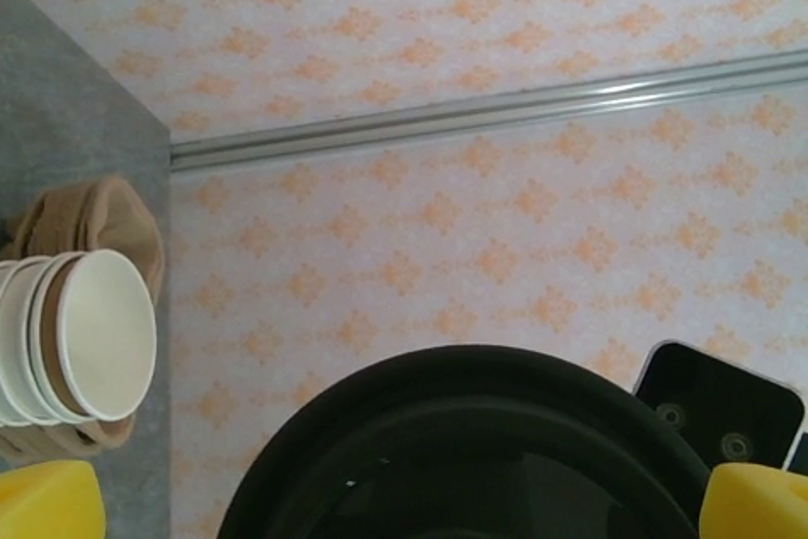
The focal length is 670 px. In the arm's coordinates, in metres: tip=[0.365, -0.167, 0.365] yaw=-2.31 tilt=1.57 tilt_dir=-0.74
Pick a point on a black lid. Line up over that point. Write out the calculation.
Black lid: at (468, 517)
Spot straight below the gripper: (391, 493)
Gap right in the picture ≈ 0.008 m
Gap up in the picture ≈ 0.000 m
Picture right, in the arm's axes = (cos(yaw), sin(yaw)) = (cos(-2.31), sin(-2.31)) = (-0.674, -0.739)
Picture up, in the arm's axes = (-sin(yaw), cos(yaw)) = (0.739, -0.674)
Move = gap right × picture right + gap up × picture up = 0.008 × (-0.674, -0.739) + 0.000 × (0.739, -0.674) = (-0.005, -0.006) m
New position = tip + move = (0.365, -0.167) + (-0.005, -0.006) = (0.360, -0.173) m
Length of the move = √((-0.005)² + (-0.006)²) = 0.008 m
Lined up before moving (within 0.02 m)? 0.008 < 0.02, so yes
